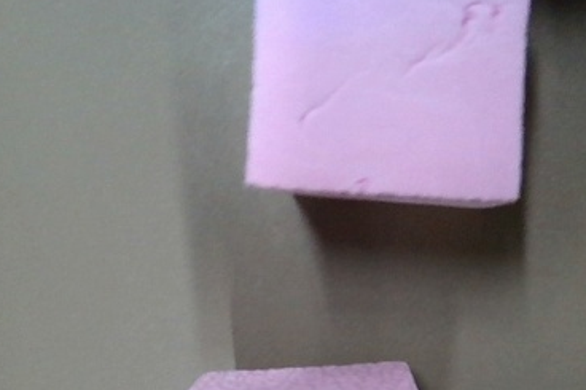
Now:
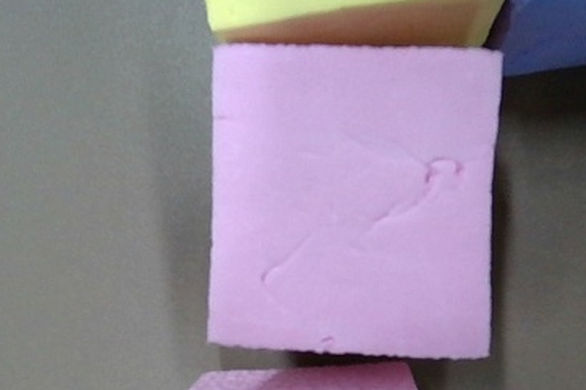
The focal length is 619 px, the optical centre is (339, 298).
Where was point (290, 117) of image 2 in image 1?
out of view
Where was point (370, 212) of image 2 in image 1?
[407, 55]
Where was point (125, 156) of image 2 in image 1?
[160, 42]
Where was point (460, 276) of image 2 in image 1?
[493, 118]
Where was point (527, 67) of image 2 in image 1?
out of view
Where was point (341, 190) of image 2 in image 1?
[380, 33]
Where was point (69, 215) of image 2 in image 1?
[104, 101]
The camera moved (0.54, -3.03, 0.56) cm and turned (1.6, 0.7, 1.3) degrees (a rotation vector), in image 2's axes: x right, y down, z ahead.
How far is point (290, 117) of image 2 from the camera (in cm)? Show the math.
Match in image 1: out of view, so can't triangulate
Depth by eye ≈ 12.4 cm
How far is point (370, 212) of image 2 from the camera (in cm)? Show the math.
Match in image 1: (407, 55)
Lens distortion: small
Corrected for the turn = (407, 55) rotated by (-1.6, -0.7, -1.3) degrees = (393, 74)
Disparity in y = 74 - 212 = -138 px
Pixels from centre = 74 - 298 = -224 px
Depth = (focal length × move down - pixels from centre × move ahead) / disparity = (619 × (-3.03) - (-224) × 0.56) / (-138) = (-1875.57 - (-125.44)) / (-138) = -1750.13 / (-138) = 12.7 cm
